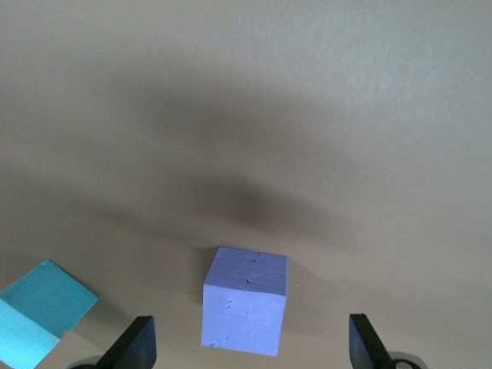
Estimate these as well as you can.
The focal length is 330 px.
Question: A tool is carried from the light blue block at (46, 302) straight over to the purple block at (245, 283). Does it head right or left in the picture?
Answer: right

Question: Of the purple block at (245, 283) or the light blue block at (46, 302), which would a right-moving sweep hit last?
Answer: the purple block

